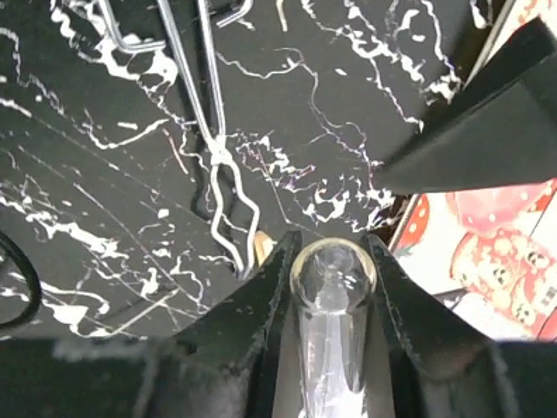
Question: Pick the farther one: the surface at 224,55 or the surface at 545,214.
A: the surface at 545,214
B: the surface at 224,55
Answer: A

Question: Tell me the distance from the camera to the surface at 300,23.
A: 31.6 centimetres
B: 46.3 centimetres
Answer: A

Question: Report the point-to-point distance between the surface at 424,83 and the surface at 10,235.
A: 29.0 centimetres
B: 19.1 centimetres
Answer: A

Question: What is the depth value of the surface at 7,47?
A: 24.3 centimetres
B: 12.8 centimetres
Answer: A

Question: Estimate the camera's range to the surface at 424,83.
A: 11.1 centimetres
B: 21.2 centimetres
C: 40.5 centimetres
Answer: C

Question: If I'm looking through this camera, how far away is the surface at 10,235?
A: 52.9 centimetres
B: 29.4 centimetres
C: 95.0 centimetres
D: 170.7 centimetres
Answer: B

